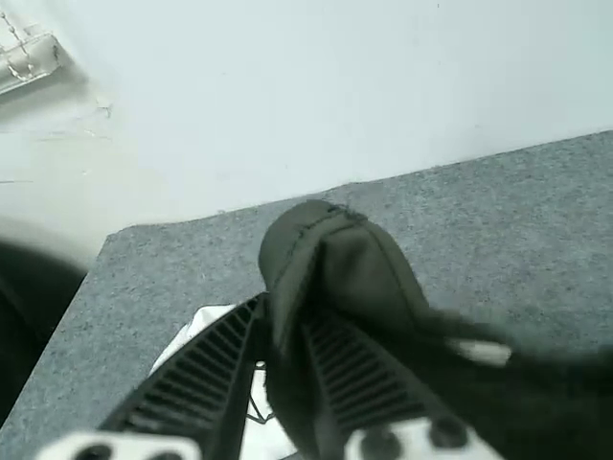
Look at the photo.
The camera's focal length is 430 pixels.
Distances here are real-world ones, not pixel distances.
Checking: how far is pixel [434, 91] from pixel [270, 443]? 377 mm
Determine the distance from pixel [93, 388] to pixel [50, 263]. 294 mm
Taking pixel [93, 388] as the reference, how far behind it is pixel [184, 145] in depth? 81 mm
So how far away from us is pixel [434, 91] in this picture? 465 mm
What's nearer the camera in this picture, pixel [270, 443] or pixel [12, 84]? pixel [270, 443]
